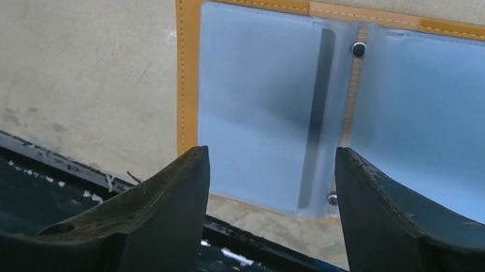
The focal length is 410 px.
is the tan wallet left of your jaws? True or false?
false

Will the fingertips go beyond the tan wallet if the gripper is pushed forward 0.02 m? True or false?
false

